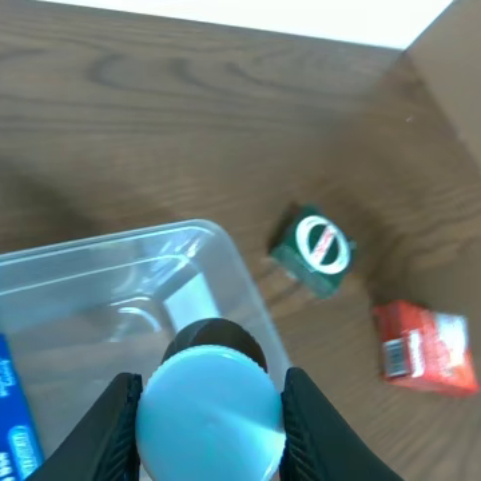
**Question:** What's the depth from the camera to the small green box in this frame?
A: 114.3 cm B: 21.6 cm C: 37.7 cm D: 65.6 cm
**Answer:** C

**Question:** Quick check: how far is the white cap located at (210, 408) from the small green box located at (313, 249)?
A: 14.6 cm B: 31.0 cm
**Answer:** B

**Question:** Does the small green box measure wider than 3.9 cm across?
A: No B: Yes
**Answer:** B

